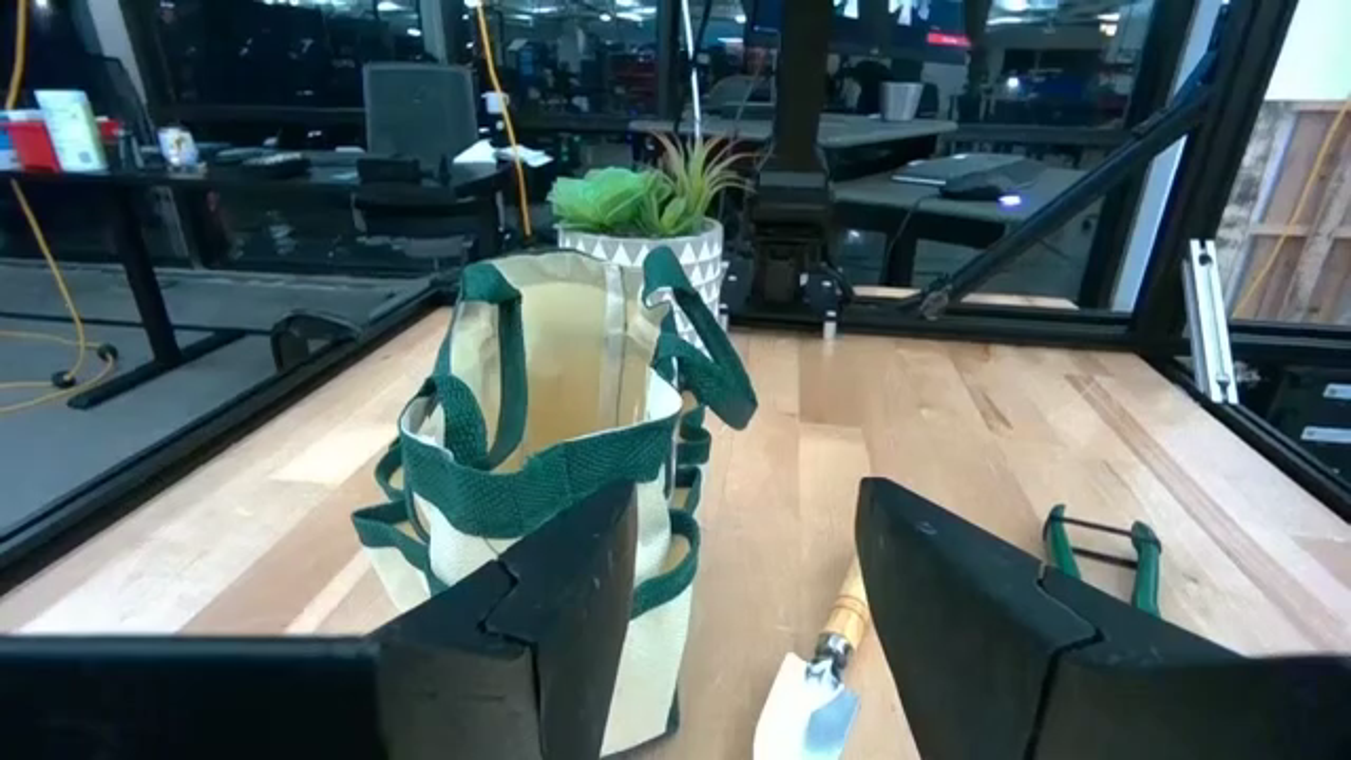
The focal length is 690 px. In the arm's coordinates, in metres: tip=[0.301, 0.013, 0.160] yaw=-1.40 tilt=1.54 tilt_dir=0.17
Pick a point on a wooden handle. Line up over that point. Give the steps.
Wooden handle: at (847, 623)
Going straight down, the gripper lands: below the picture
Error right in the picture ≈ 0.077 m
Error up in the picture ≈ 0.167 m
Picture right, in the arm's axes = (cos(yaw), sin(yaw)) = (cos(-1.40), sin(-1.40)) = (0.170, -0.985)
Picture up, in the arm's axes = (-sin(yaw), cos(yaw)) = (0.985, 0.170)
Move = error right × picture right + error up × picture up = 0.077 × (0.170, -0.985) + 0.167 × (0.985, 0.170) = (0.178, -0.047) m
Goal = tip + move = (0.301, 0.013) + (0.178, -0.047) = (0.479, -0.034) m
Distance to move = √(0.178² + (-0.047)²) = 0.184 m
Lined up to begin with (within 0.02 m)? 0.184 ≥ 0.02, so no
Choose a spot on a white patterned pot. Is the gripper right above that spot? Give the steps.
White patterned pot: at (697, 250)
Going straight down, the gripper lands: below the picture
Error right in the picture ≈ 0.001 m
Error up in the picture ≈ 0.430 m
Picture right, in the arm's axes = (cos(yaw), sin(yaw)) = (cos(-1.40), sin(-1.40)) = (0.170, -0.985)
Picture up, in the arm's axes = (-sin(yaw), cos(yaw)) = (0.985, 0.170)
Move = error right × picture right + error up × picture up = 0.001 × (0.170, -0.985) + 0.430 × (0.985, 0.170) = (0.424, 0.072) m
Goal = tip + move = (0.301, 0.013) + (0.424, 0.072) = (0.725, 0.085) m
Distance to move = √(0.424² + 0.072²) = 0.430 m
Lined up (within 0.02 m)? 0.430 ≥ 0.02, so no
